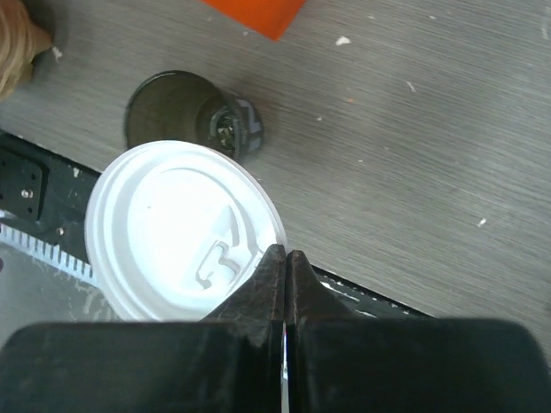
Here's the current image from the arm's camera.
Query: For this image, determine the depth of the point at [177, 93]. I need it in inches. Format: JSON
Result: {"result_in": 11.2}
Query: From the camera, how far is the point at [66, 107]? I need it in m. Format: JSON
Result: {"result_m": 0.399}
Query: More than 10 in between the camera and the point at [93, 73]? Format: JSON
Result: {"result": true}
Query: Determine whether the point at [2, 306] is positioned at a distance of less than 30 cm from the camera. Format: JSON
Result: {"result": false}
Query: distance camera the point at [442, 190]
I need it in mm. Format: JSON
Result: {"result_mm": 309}
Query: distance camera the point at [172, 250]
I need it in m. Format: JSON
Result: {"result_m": 0.162}
